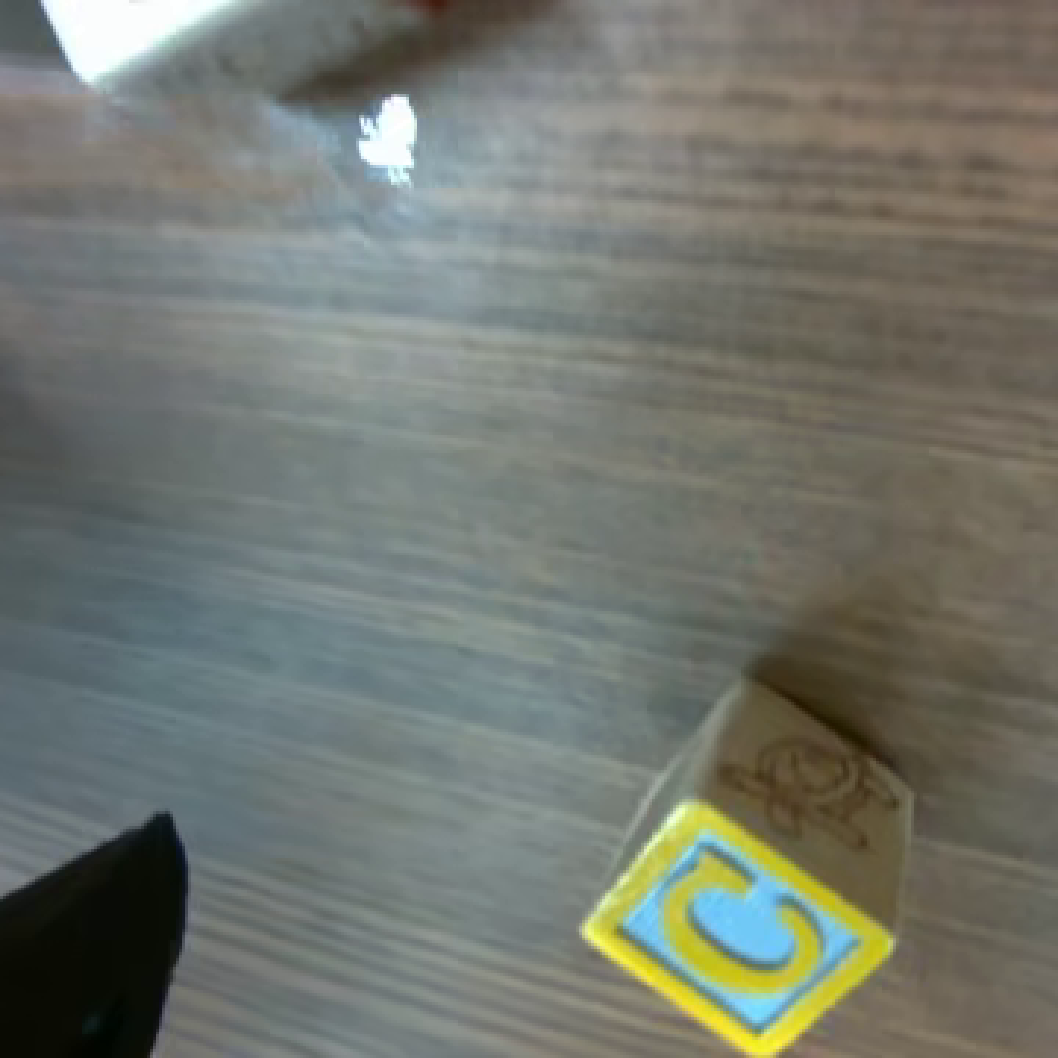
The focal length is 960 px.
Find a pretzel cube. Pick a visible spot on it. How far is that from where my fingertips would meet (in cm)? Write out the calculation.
Where the fingertips would meet: at (635, 877), depth ≈ 9.5 cm
Pretzel cube: at (747, 912), depth ≈ 11.1 cm
Ahead = object depth − fingertip depth = 11.1 − 9.5 = 1.6 cm
Right of the fingertips ≈ 1.3 cm
Down from the fingertips ≈ 1.0 cm
Straight-line distance = √(ahead² + right² + down²) = √(1.6² + 1.3² + 1.0²) = 2.3 cm
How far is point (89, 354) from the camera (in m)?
0.15
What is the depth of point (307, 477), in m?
0.15
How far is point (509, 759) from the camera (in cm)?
15.4
